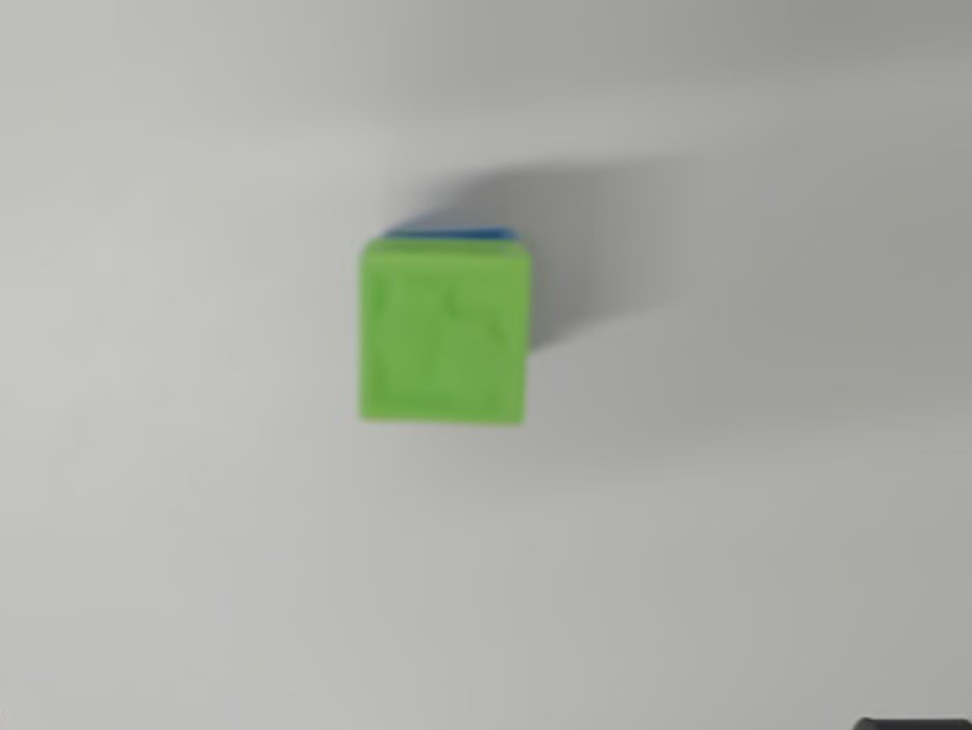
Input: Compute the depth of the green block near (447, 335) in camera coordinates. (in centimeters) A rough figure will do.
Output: 34 centimeters
